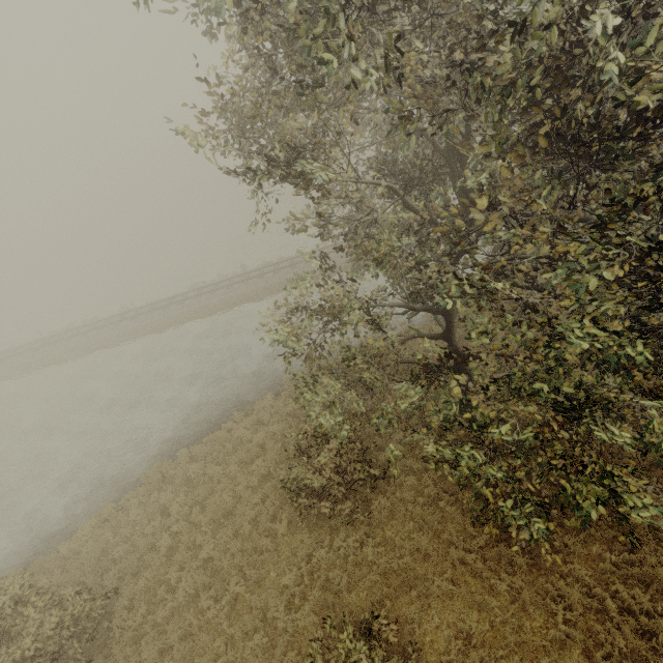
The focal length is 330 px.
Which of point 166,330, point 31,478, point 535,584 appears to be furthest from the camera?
point 166,330

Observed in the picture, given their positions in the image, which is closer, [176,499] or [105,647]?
[105,647]

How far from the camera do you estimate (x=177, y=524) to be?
11.3 metres

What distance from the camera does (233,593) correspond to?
31.2 feet

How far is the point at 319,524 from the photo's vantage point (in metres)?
10.6

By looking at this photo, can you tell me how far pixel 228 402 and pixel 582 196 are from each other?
16.1 m

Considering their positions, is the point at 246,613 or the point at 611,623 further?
the point at 246,613

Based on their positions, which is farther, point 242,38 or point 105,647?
point 105,647

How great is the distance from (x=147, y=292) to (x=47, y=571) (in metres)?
29.5

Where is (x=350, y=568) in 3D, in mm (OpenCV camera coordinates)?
(539, 6655, 9320)

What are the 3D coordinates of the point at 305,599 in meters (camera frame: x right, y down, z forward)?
(-0.72, 7.35, 9.09)

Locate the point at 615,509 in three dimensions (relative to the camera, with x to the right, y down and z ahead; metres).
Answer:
(5.10, 3.18, 5.94)

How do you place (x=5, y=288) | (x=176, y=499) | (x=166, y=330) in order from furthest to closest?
(x=5, y=288)
(x=166, y=330)
(x=176, y=499)

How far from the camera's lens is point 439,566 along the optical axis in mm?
8766

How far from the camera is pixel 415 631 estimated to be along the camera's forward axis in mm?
7973

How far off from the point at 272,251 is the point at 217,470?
27518 millimetres

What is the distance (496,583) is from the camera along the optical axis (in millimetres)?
8297

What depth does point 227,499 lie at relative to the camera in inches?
471
